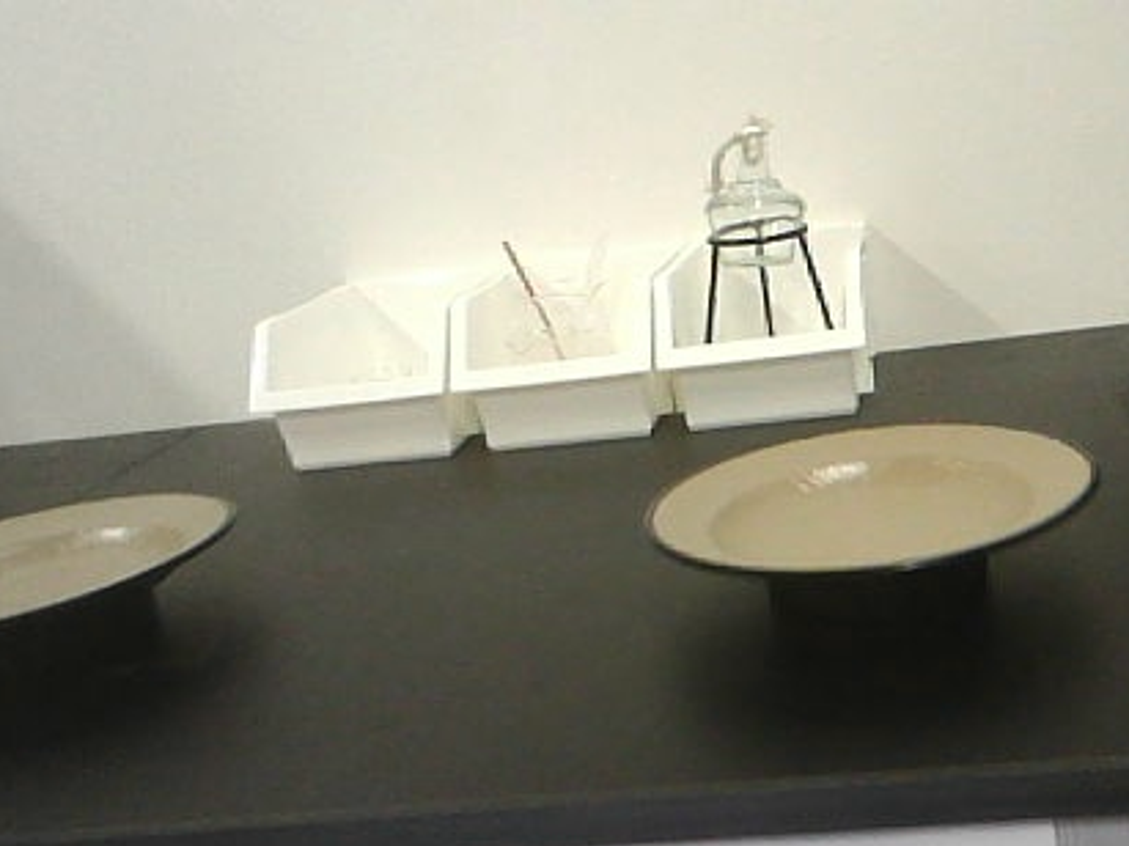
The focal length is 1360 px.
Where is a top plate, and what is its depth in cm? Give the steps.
Location: (888, 495)
Edges: (649, 519), (1092, 479)
Apparent size = sqrt((1092 - 649)**2 + (519 - 479)**2) = 445 px
Real size ~ 21.6 cm
Depth = focal length * real size / apparent size = 1360 * 21.6 / 445 = 66.0 cm
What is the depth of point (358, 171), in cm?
118.9
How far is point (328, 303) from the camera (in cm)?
116.0
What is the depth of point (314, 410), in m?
1.03
